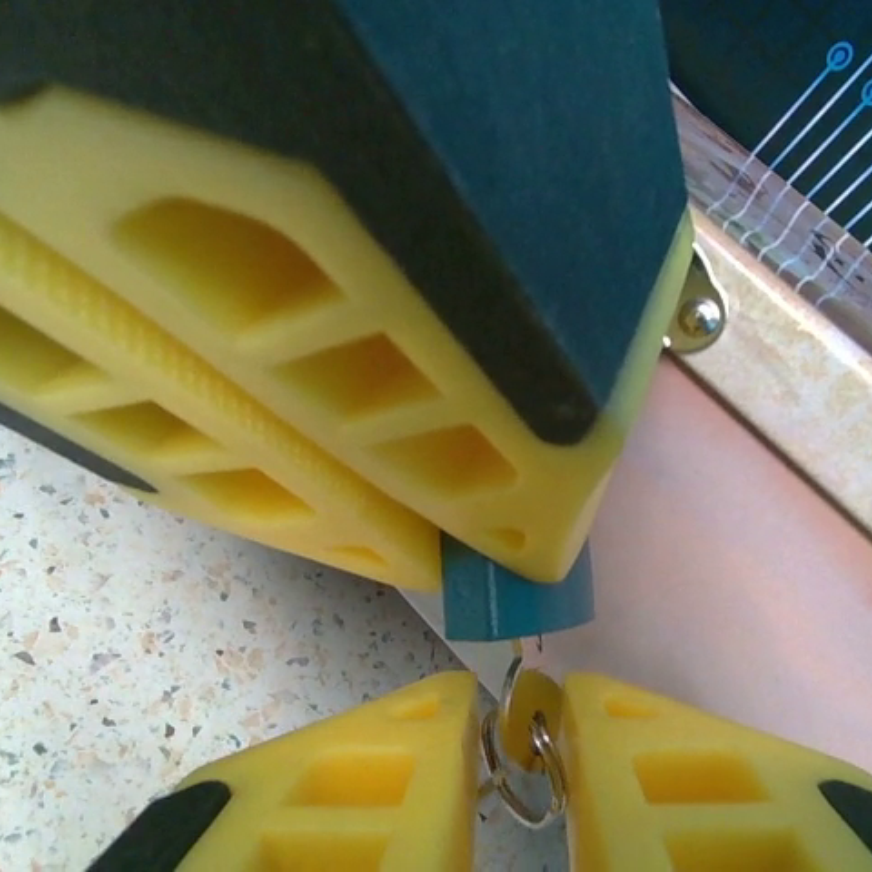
Which of these is nearer to the robot's fingertips: the padlock at x=509, y=594 or the key at x=524, y=709? key
